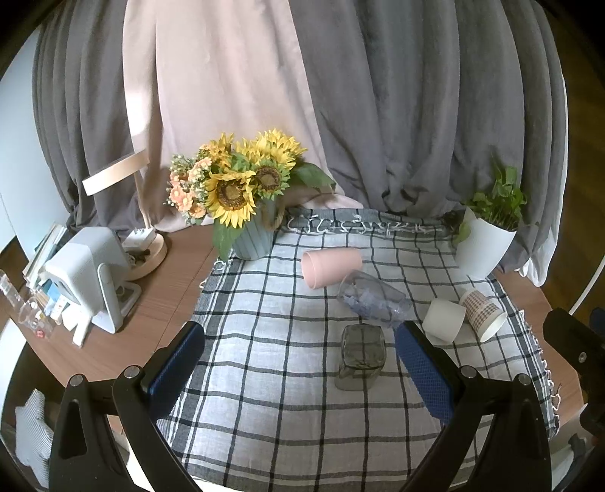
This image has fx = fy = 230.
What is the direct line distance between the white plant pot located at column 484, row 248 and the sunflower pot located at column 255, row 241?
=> 0.508 metres.
